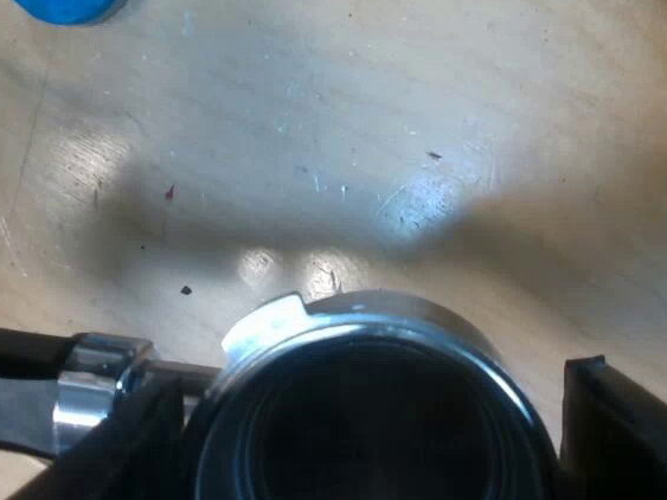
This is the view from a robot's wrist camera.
What is the Euclidean distance between the surface at <655, 364> and the surface at <314, 178>?
Answer: 12.6 cm.
What is the Euclidean distance between the surface at <665, 117> and the surface at <335, 203>?
Answer: 10.6 cm.
What is the Euclidean distance between the surface at <532, 299> and the surface at <401, 39>?
Answer: 9.4 cm.
How far off is the surface at <401, 39> from whoever took this picture?
Answer: 23.5 cm.
